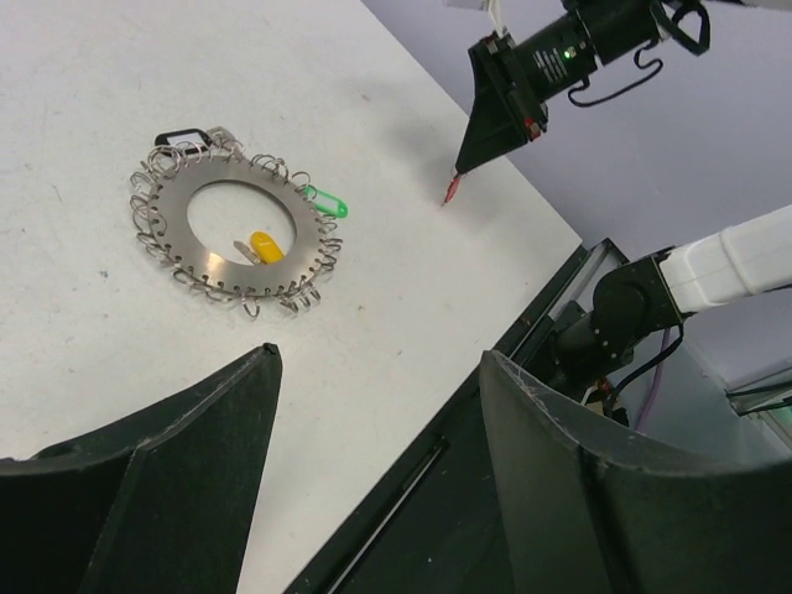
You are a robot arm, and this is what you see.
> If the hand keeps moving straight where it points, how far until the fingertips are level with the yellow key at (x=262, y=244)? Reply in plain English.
The yellow key at (x=262, y=244) lies ahead of the gripper tips, along the gripper axis, by 0.197m.
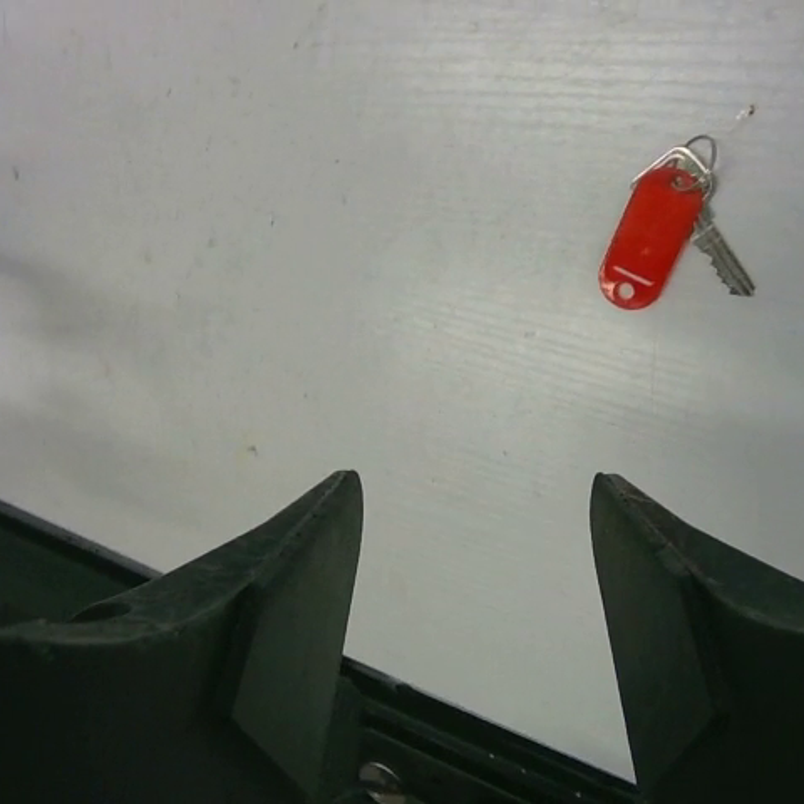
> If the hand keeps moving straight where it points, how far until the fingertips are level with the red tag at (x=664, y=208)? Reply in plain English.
The red tag at (x=664, y=208) lies ahead of the gripper tips, along the gripper axis, by 0.103m.
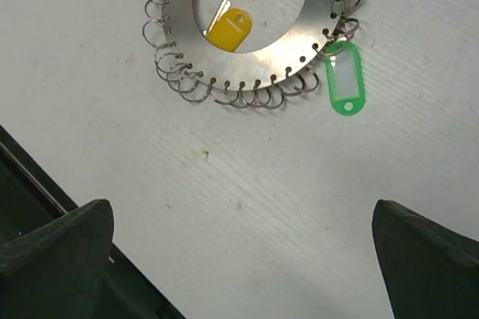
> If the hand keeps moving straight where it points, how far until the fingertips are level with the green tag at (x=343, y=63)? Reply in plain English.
The green tag at (x=343, y=63) lies ahead of the gripper tips, along the gripper axis, by 0.145m.
